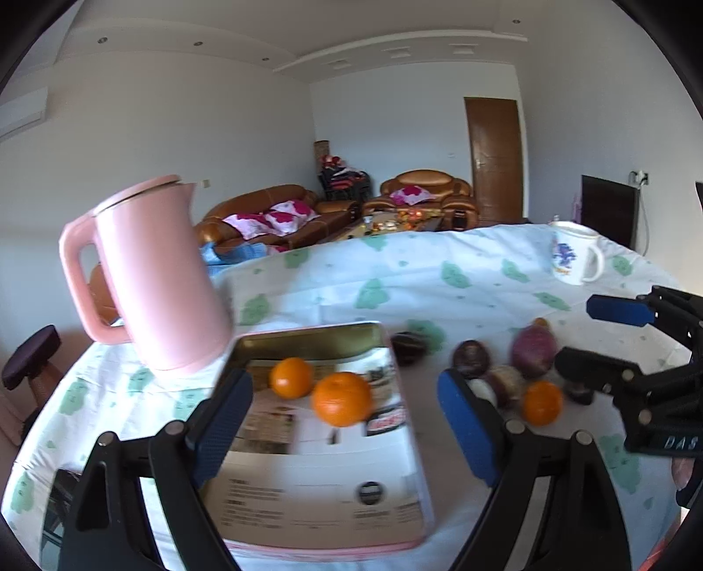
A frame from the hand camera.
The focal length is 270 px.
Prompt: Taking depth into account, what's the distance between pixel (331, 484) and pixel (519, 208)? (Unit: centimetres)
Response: 465.0 cm

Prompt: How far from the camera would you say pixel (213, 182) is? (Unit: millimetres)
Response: 2510 mm

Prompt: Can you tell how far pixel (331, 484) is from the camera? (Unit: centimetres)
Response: 15.6 cm

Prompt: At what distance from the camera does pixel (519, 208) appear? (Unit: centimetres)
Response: 346.7 cm

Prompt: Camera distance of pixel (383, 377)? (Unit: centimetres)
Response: 23.5 cm

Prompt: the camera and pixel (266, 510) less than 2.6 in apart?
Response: no

